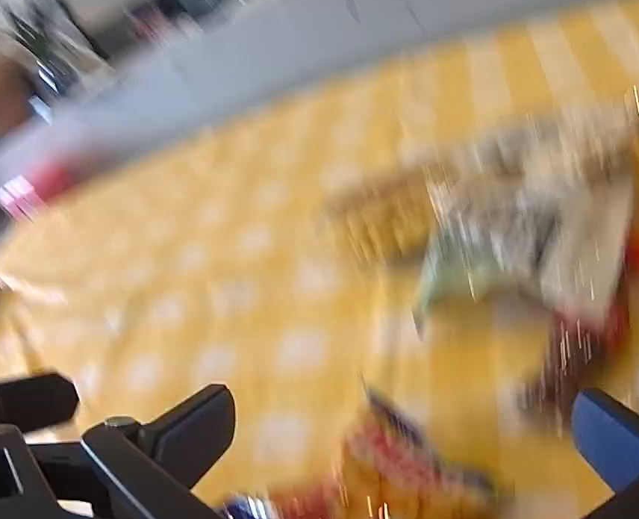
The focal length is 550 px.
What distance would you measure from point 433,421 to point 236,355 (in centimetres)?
14.6

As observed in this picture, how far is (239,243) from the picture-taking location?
1.448 ft

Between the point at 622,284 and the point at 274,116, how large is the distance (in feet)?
1.45

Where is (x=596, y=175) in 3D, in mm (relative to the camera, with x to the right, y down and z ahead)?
(130, -40, 240)

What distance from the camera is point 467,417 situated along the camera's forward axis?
245 mm

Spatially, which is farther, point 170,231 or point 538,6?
point 538,6

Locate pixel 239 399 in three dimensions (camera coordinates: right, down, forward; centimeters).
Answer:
(-4.9, 8.1, 32.2)

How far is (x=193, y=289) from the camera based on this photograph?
16.82 inches

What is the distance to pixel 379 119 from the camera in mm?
482

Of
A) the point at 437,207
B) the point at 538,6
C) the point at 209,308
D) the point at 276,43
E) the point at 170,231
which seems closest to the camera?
the point at 437,207

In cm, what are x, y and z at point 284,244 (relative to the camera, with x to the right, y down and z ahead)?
(-2.6, -1.1, 41.1)

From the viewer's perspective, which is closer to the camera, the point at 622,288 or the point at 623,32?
the point at 622,288

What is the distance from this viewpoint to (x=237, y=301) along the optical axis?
39.0 centimetres

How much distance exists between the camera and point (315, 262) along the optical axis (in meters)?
0.38

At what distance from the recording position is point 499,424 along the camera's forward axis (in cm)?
23.4

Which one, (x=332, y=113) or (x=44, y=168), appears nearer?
(x=332, y=113)

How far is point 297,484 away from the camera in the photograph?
0.861 ft

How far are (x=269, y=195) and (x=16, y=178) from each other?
2187 millimetres

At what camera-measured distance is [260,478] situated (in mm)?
275

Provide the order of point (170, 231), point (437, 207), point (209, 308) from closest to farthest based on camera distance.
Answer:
point (437, 207) → point (209, 308) → point (170, 231)

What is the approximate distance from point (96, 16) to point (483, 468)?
2.27m

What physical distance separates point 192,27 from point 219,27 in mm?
158

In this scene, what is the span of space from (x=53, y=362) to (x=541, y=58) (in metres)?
0.51
